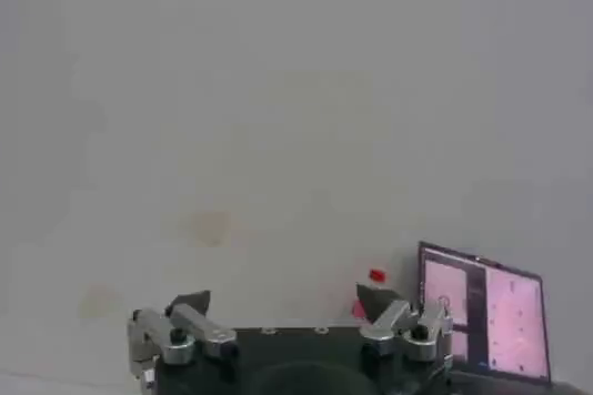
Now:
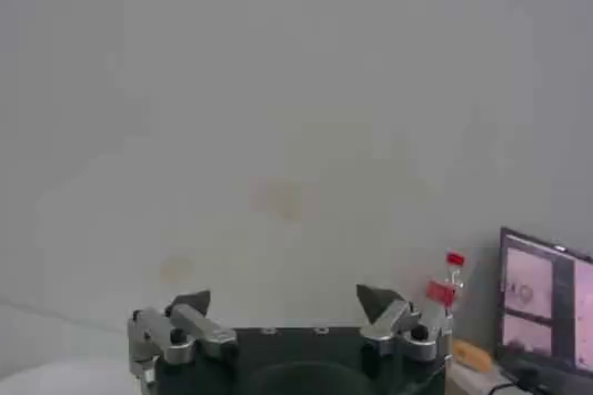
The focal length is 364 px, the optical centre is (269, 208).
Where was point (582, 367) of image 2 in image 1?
[494, 368]
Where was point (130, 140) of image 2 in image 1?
[41, 172]
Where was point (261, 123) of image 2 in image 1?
[180, 151]
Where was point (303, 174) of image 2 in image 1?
[225, 200]
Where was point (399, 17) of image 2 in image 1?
[312, 44]
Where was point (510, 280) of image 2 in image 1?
[428, 291]
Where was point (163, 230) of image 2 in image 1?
[81, 264]
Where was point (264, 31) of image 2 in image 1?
[179, 59]
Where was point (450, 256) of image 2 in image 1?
[371, 273]
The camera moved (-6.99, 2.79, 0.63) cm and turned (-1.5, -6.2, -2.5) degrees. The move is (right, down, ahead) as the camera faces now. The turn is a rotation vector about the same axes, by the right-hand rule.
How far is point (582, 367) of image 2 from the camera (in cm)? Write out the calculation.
In image 1: (494, 368)
Lens distortion: small
With the camera's turn undone = (494, 368) rotated by (1.5, 6.2, 2.5) degrees = (542, 380)
Shift in x = 542 − 582 = -40 px
Pixels from centre = 542 − 269 = 273 px
Depth = (focal length × move right − pixels from centre × move ahead) / shift = (364 × (-6.99) − 273 × 0.63) / (-40) = (-2544.36 − 171.99) / (-40) = -2716.35 / (-40) = 67.9 cm
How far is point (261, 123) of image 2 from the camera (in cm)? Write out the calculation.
In image 1: (180, 151)
Lens distortion: small
With the camera's turn undone = (180, 151) rotated by (1.5, 6.2, 2.5) degrees = (223, 139)
Shift in x = 223 − 261 = -38 px
Pixels from centre = 223 − 269 = -46 px
Depth = (focal length × move right − pixels from centre × move ahead) / shift = (364 × (-6.99) − (-46) × 0.63) / (-38) = (-2544.36 − (-28.98)) / (-38) = -2515.38 / (-38) = 66.2 cm
